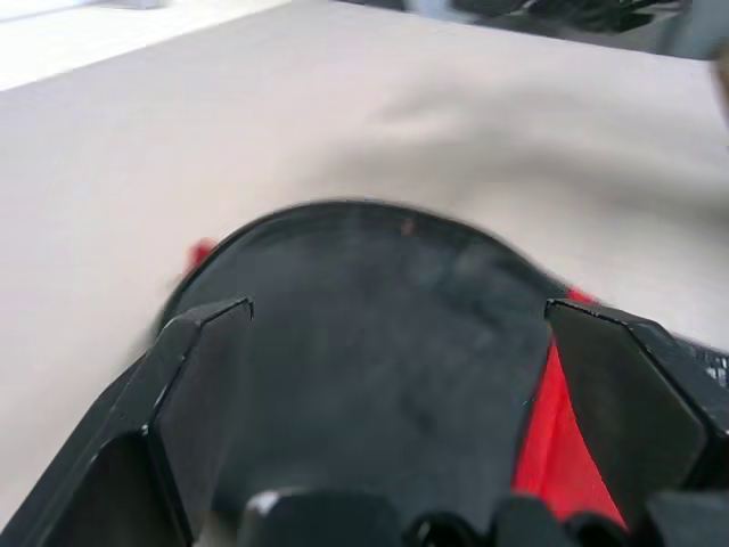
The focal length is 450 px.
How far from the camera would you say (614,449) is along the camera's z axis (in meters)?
0.077

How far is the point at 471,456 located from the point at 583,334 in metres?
0.080

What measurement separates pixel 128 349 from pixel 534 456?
0.548ft

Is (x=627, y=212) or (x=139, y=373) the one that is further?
(x=627, y=212)

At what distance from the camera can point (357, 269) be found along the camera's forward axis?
22.0cm

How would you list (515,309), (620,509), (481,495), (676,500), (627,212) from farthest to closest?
(627,212) > (515,309) > (481,495) > (620,509) > (676,500)

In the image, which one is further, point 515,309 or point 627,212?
point 627,212

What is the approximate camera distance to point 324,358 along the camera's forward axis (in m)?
0.185

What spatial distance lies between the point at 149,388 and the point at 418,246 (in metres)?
0.182

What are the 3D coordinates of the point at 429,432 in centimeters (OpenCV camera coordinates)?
(2.3, 5.6, 16.0)

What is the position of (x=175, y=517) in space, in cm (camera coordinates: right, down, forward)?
(-2.7, 3.5, 6.4)

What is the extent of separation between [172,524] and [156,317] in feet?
0.522

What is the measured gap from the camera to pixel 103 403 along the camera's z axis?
2.44 inches

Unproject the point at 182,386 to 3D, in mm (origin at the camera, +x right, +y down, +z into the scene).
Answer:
(-27, 17, 66)

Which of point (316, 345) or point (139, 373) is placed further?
point (316, 345)

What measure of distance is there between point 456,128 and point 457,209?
12.1 cm

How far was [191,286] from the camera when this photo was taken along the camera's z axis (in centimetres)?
20.2

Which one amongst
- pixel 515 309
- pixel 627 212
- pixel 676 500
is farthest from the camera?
pixel 627 212

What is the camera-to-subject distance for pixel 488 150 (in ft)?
1.142

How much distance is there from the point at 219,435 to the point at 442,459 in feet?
0.319

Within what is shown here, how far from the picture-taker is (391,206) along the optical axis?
25.3cm

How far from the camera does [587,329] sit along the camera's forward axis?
0.089m

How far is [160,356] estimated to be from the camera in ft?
0.227
